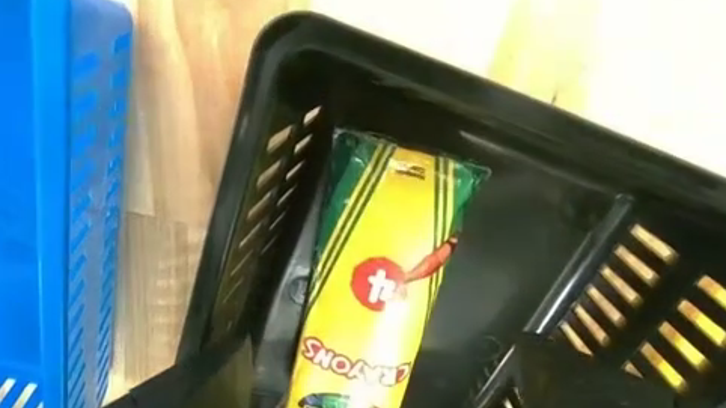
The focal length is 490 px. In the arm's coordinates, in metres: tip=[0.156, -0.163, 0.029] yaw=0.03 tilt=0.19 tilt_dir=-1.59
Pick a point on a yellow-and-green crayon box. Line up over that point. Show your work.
Yellow-and-green crayon box: pixel (375, 285)
Going straight down, the gripper lands at: (380, 288)
Offset right in the image ≈ -0.001 m
Offset up in the image ≈ 0.001 m
Image right, in the arm's axes = (cos(yaw), sin(yaw)) = (cos(0.03), sin(0.03)) = (1.000, 0.030)
Image up, in the arm's axes = (-sin(yaw), cos(yaw)) = (-0.030, 1.000)
Move = offset right × image right + offset up × image up = -0.001 × (1.000, 0.030) + 0.001 × (-0.030, 1.000) = (-0.001, 0.001) m
New position = tip + move = (0.156, -0.163) + (-0.001, 0.001) = (0.155, -0.162) m
Distance to move = √((-0.001)² + 0.001²) = 0.001 m
Already lined up (within 0.02 m)? 0.001 < 0.02, so yes
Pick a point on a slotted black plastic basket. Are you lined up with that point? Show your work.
Slotted black plastic basket: pixel (639, 246)
Going straight down, the gripper lands at: (380, 288)
Offset right in the image ≈ 0.066 m
Offset up in the image ≈ 0.012 m
Image right, in the arm's axes = (cos(yaw), sin(yaw)) = (cos(0.03), sin(0.03)) = (1.000, 0.030)
Image up, in the arm's axes = (-sin(yaw), cos(yaw)) = (-0.030, 1.000)
Move = offset right × image right + offset up × image up = 0.066 × (1.000, 0.030) + 0.012 × (-0.030, 1.000) = (0.066, 0.014) m
New position = tip + move = (0.156, -0.163) + (0.066, 0.014) = (0.222, -0.149) m
Distance to move = √(0.066² + 0.014²) = 0.067 m
Lined up (within 0.02 m)? 0.067 ≥ 0.02, so no
